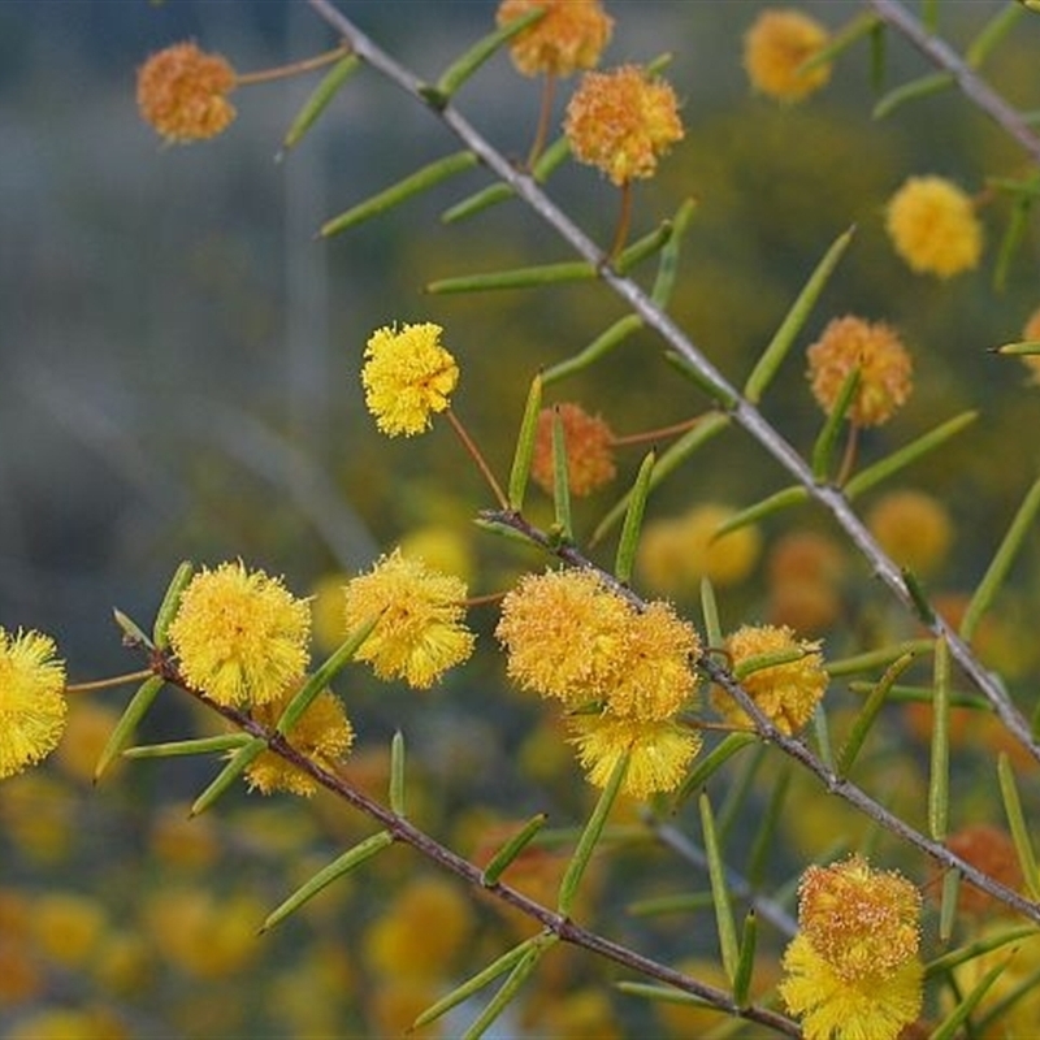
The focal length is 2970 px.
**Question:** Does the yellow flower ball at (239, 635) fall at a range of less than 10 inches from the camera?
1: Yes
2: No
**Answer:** 1

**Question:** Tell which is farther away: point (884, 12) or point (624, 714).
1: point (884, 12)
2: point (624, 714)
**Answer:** 1

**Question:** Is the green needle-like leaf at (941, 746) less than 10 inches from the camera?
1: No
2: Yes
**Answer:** 2

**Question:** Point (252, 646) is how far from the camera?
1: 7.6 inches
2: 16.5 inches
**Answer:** 1

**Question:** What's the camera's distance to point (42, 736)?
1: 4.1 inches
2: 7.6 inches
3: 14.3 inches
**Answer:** 2

